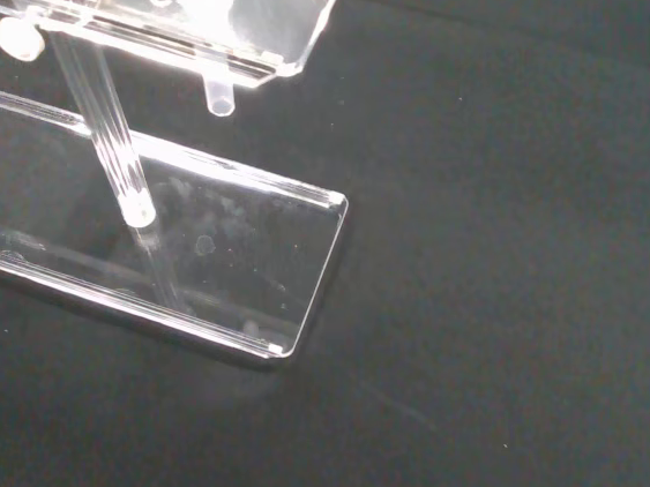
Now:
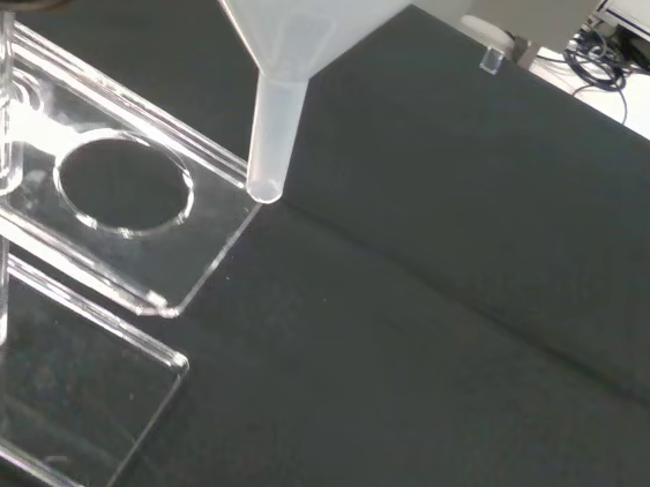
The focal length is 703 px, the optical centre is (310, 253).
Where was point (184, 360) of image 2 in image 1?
[341, 198]
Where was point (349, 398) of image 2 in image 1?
[540, 198]
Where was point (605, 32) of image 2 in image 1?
out of view
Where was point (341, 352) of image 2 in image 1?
[518, 151]
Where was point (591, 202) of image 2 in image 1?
out of view
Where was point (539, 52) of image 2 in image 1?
out of view
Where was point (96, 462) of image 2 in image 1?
[277, 317]
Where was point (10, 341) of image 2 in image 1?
[161, 216]
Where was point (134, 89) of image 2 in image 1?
out of view
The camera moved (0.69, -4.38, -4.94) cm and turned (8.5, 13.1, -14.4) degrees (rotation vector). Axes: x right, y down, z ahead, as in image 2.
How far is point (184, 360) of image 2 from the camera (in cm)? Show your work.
Match in image 1: (341, 198)
Lens distortion: small
With the camera's turn undone = (341, 198) rotated by (-8.5, -13.1, 14.4) degrees = (180, 291)
Shift in y = 291 - 360 = -69 px
Pixels from centre = 291 - 253 = 38 px
Depth = (focal length × move down - pixels from centre × move ahead) / shift = (703 × (-4.38) - 38 × (-4.94)) / (-69) = (-3079.14 - (-187.72)) / (-69) = -2891.42 / (-69) = 41.9 cm
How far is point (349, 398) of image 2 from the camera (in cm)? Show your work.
Match in image 1: (540, 198)
Lens distortion: small
With the camera's turn undone = (540, 198) rotated by (-8.5, -13.1, 14.4) degrees = (367, 339)
Shift in y = 339 - 398 = -59 px
Pixels from centre = 339 - 253 = 86 px
Depth = (focal length × move down - pixels from centre × move ahead) / shift = (703 × (-4.38) - 86 × (-4.94)) / (-59) = (-3079.14 - (-424.84)) / (-59) = -2654.3 / (-59) = 45.0 cm
